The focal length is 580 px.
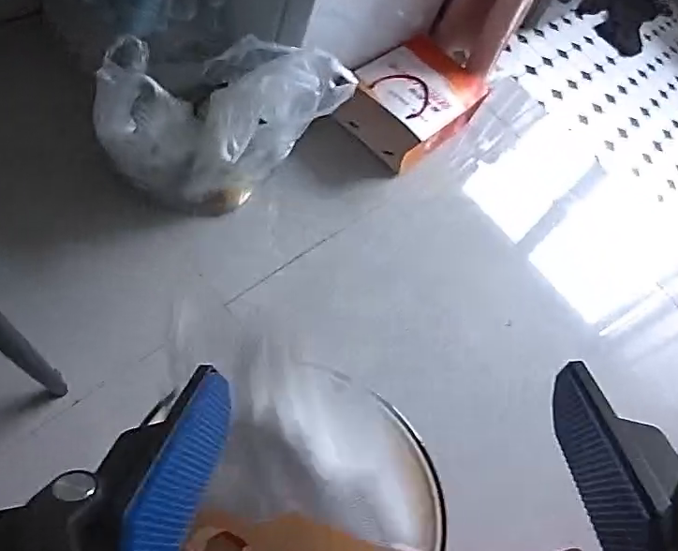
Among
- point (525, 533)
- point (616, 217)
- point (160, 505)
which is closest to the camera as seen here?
point (160, 505)

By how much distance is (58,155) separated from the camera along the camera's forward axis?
0.923 metres

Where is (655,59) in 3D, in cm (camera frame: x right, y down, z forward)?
(113.1, -76.2, 173.3)

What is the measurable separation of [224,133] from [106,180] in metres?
0.265

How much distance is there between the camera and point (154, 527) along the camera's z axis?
0.085m

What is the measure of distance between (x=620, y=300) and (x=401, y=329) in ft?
1.704

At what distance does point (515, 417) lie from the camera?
0.931 metres

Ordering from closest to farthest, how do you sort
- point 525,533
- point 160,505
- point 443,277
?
point 160,505 < point 525,533 < point 443,277

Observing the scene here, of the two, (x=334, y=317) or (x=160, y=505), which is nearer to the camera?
(x=160, y=505)

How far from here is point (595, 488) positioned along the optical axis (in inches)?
3.57

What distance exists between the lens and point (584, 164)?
1.306 m

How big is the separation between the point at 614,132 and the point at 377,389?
1.033m

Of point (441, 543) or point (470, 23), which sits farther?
point (470, 23)

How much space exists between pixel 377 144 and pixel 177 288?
48.4 centimetres

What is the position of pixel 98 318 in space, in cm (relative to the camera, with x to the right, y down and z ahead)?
(-36.6, 6.9, 82.3)

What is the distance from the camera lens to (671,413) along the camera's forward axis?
3.347 feet

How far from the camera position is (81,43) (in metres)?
0.929

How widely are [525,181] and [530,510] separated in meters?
0.705

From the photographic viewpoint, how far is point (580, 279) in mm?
1121

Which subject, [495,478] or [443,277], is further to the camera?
[443,277]

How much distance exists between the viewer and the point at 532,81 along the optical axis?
1.410 m

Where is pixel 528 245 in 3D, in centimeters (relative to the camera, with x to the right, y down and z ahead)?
(38.5, -5.9, 112.7)

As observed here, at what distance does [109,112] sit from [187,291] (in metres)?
0.301
